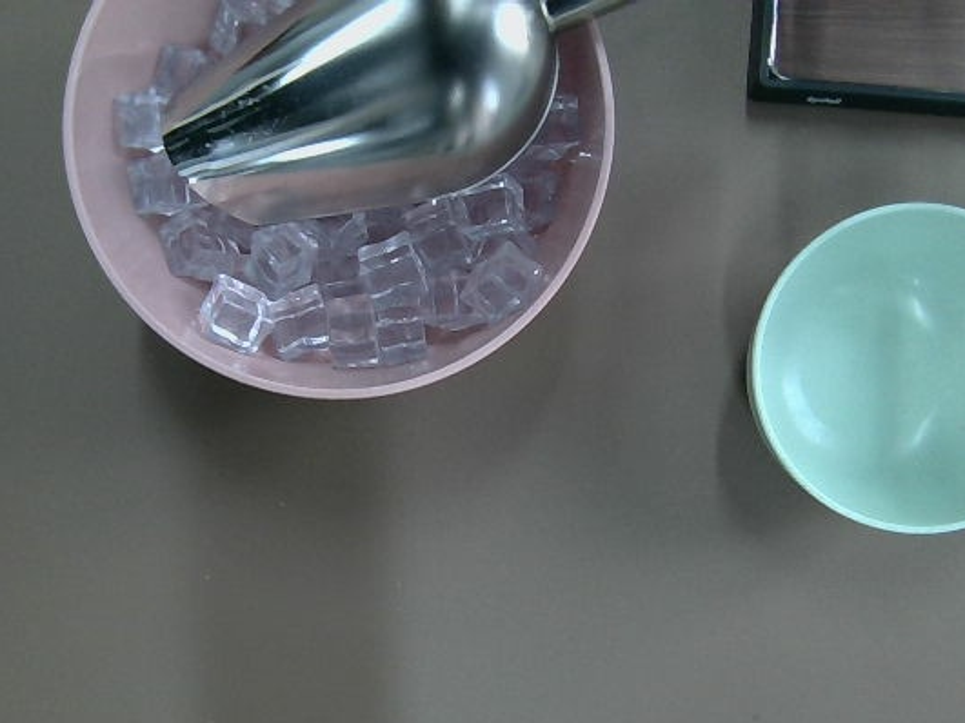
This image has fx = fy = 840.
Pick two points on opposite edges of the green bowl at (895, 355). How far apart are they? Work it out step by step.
Physical size ≈ 13.2 cm
Opposite edges: (895, 206), (895, 531)
Size in pixels = 531 - 206 = 325 px
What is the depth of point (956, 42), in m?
0.39
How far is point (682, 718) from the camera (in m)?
0.39
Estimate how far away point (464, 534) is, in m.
0.39
